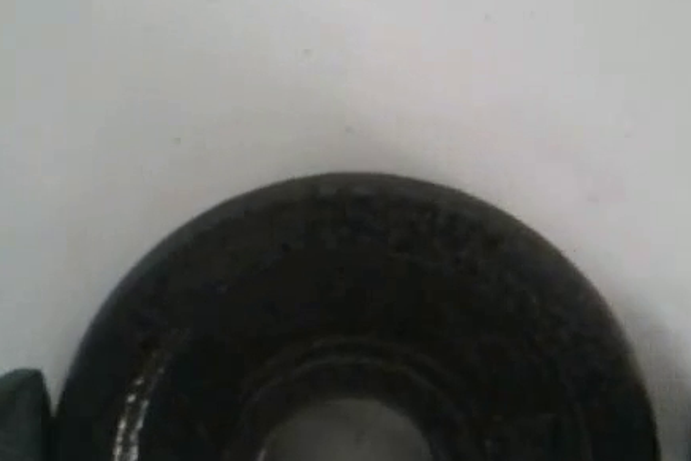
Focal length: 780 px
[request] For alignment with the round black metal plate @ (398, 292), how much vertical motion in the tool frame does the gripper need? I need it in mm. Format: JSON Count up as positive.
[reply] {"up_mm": 22}
